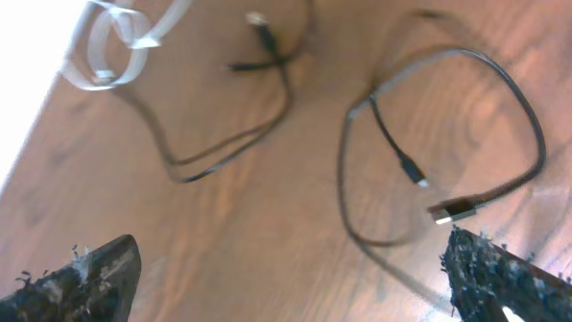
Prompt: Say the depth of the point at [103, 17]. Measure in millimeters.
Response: 438 mm

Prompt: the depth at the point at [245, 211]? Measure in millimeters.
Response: 344 mm

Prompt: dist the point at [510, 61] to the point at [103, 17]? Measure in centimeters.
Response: 50.3 cm

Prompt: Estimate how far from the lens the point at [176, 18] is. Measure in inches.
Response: 15.6 in

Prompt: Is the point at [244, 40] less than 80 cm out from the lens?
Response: yep

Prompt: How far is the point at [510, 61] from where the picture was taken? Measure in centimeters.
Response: 27.1 cm

